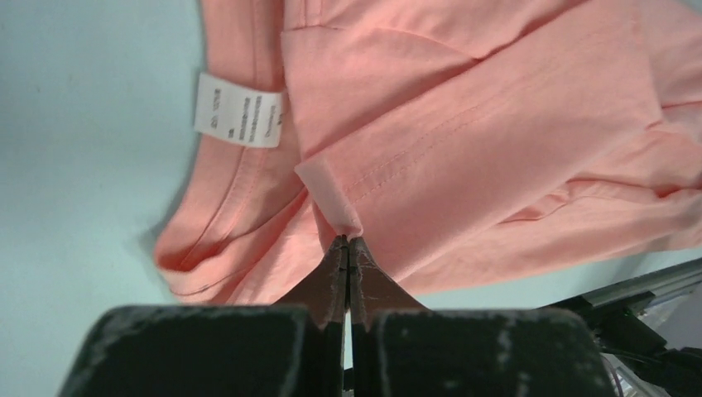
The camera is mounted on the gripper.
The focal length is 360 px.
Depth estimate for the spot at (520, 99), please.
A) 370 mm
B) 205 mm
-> B
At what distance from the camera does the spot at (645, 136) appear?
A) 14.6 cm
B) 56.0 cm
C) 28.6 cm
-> C
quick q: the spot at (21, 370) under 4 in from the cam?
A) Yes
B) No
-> B
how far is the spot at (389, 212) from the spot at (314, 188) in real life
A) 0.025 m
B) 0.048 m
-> B
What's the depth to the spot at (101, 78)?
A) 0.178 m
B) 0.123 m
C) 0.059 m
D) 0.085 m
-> B
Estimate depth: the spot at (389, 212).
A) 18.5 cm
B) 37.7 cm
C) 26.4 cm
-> A
